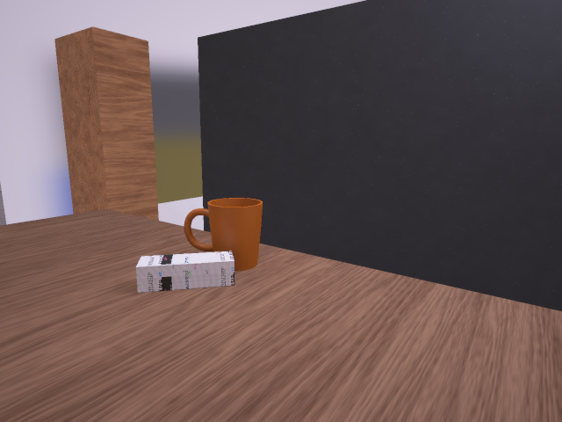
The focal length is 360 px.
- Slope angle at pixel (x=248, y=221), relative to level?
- About 86 deg
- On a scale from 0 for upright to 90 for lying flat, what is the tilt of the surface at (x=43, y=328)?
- About 90 deg
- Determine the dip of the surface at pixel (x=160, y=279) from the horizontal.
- About 90 deg
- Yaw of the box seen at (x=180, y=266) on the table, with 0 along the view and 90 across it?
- About 77 deg
